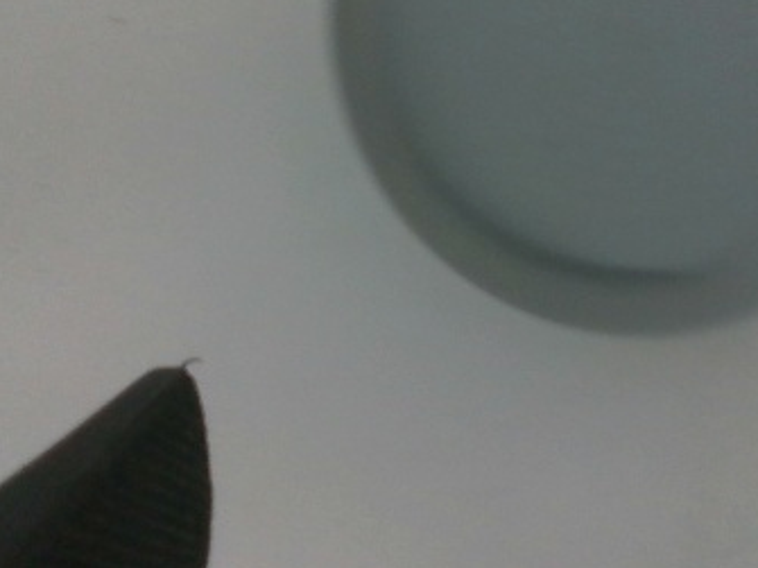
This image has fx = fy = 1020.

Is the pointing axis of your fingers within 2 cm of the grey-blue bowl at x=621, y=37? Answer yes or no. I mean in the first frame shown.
No.
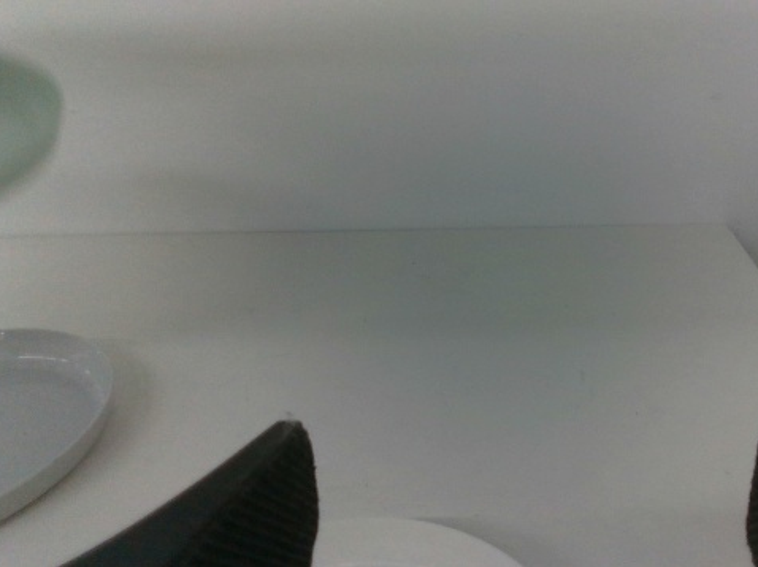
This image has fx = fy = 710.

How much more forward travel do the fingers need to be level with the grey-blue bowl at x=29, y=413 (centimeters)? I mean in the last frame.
25.0 cm.
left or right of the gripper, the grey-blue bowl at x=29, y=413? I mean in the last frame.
Left.
